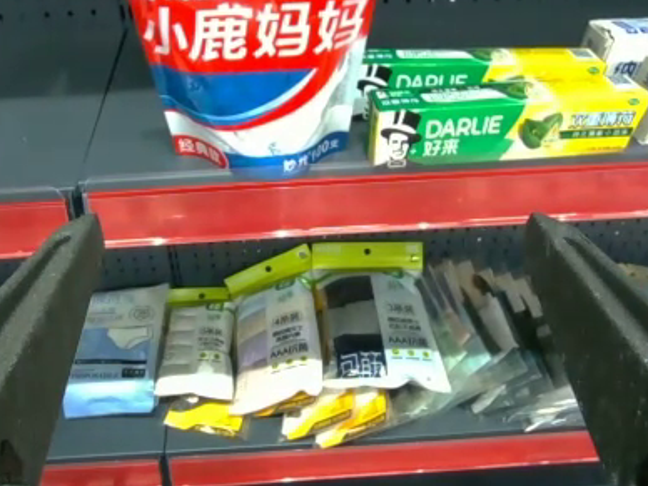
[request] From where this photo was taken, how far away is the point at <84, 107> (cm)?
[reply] 45.2 centimeters.
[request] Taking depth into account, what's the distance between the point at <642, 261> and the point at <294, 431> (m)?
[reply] 0.641 meters.
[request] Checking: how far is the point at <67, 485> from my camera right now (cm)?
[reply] 65.8 centimeters.
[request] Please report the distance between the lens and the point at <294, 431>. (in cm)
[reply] 69.3 centimeters.
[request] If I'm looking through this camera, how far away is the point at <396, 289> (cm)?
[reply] 75.5 centimeters.
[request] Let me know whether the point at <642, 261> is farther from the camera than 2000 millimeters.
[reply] No.
